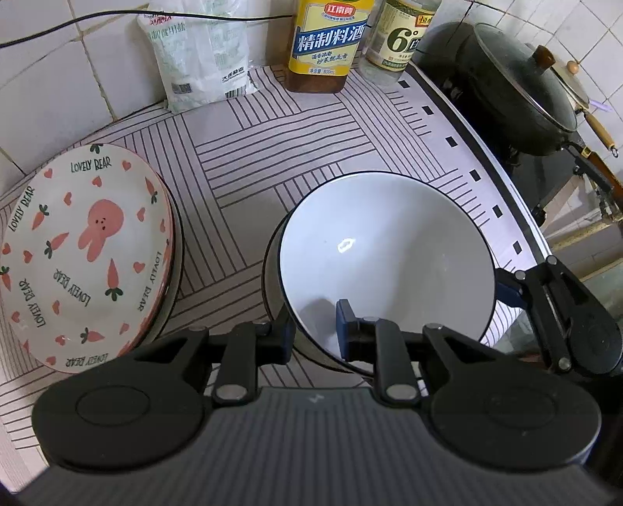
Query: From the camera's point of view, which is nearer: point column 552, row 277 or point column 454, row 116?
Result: point column 552, row 277
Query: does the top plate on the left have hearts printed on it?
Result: Yes, there are small red hearts around the design.
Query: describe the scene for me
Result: It's a kitchen counter with a striped, patterned covering, seen past a black gripper. A plain white bowl sits in the middle, with a stack of plates topped by a bear-and-carrot design on the left. A white packet and two bottles stand at the back by the tiled wall, and a dark lidded pan is at the upper right.
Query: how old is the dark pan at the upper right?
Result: Can't tell from a photo.
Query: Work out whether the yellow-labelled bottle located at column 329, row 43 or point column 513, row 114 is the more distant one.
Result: The more distant is point column 513, row 114.
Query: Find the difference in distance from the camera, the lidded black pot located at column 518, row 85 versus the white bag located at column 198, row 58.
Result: Depth difference is 0.073m.
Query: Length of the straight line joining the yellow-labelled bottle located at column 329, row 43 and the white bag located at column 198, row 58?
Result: I'd say 0.132m.
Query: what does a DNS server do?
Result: It translates domain names into IP addresses so computers can find each other.
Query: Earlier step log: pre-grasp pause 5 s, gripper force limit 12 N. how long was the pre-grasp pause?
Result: 5 s
